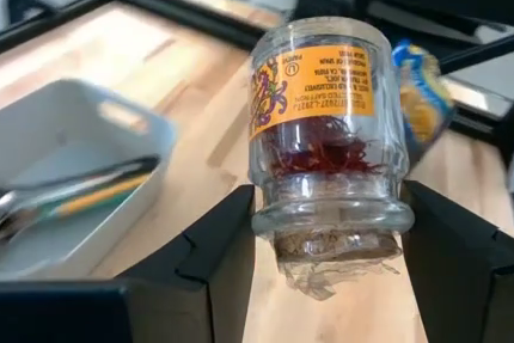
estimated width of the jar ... 3.9 centimetres.
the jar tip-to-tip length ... 6.6 centimetres.
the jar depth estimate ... 8.8 centimetres.
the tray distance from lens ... 40.1 centimetres.
